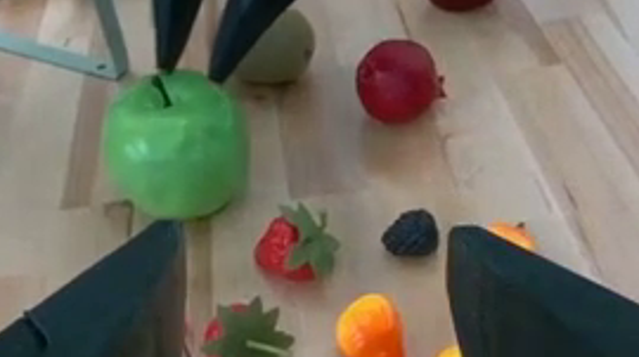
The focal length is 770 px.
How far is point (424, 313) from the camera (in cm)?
34.7
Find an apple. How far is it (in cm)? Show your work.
Location: (176, 150)
Edges: (166, 73), (187, 220)
Apparent size = sqrt((187 - 166)**2 + (220 - 73)**2) = 148 px
Actual size ~ 7.7 cm
Depth = focal length * actual size / apparent size = 770 * 7.7 / 148 = 40.1 cm
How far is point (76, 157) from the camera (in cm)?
47.3
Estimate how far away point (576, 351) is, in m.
0.073
